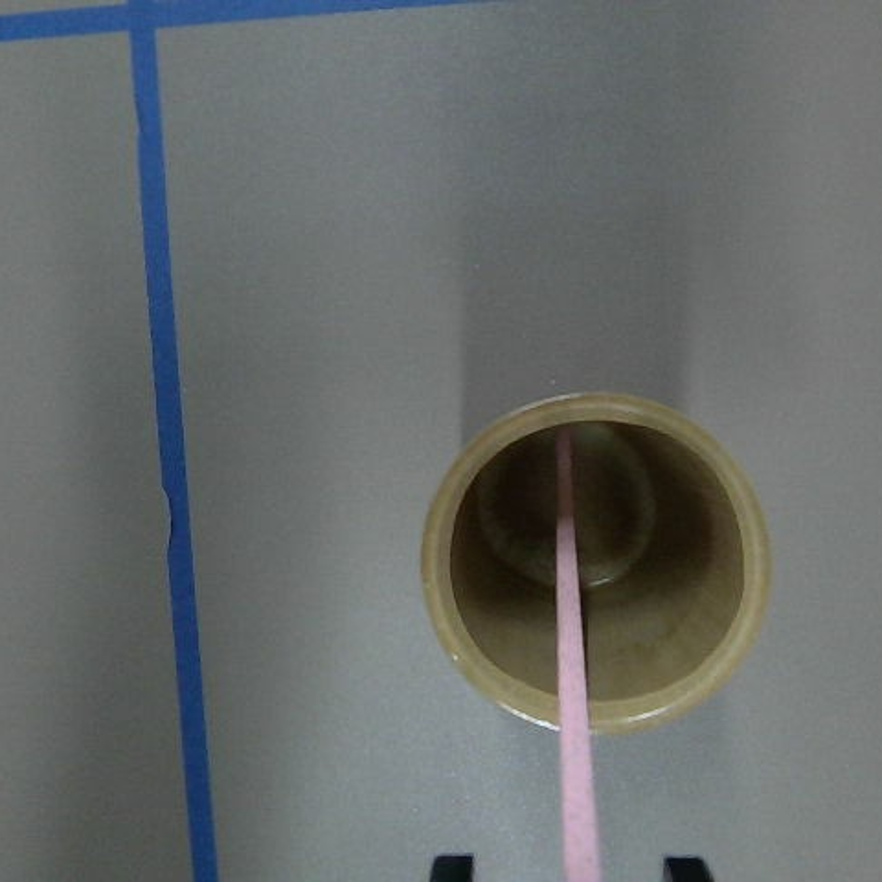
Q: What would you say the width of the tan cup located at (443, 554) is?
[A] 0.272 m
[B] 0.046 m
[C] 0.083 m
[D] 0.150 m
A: C
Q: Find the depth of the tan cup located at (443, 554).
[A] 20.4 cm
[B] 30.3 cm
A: A
